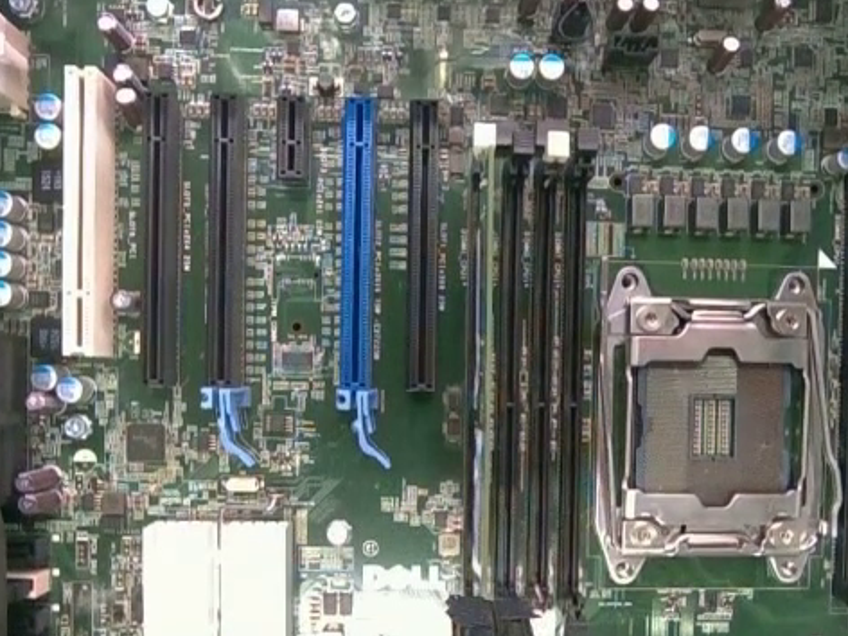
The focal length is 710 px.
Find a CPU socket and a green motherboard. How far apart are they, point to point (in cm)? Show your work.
CPU socket: pixel (717, 464), depth ≈ 23.3 cm
Green motherboard: pixel (277, 516), depth ≈ 22.9 cm
Offset across the image ≈ 14.5 cm
Depth offset = 23.3 - 22.9 = 0.4 cm
Straight-line distance = √(offset across the image² + depth offset²) = √(14.5² + 0.4²) = 14.5 cm
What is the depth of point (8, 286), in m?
0.215
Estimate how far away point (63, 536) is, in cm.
22.6
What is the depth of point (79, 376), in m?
0.224
